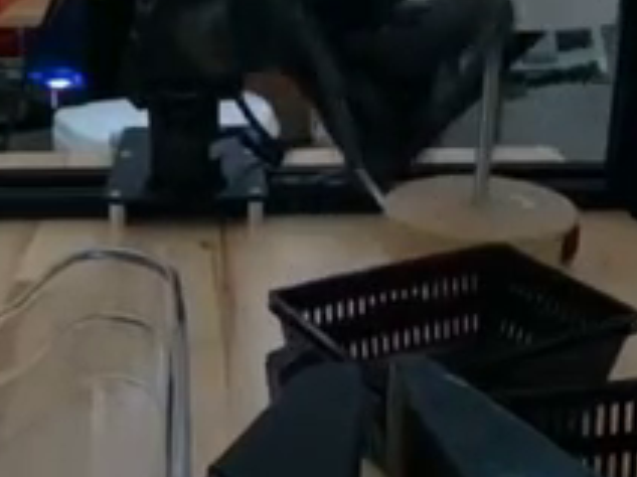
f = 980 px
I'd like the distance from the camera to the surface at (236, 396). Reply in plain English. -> Looks like 524 millimeters.
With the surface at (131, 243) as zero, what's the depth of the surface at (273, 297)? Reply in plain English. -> Something like -208 millimeters.
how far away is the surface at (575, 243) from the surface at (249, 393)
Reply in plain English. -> Around 308 millimeters.
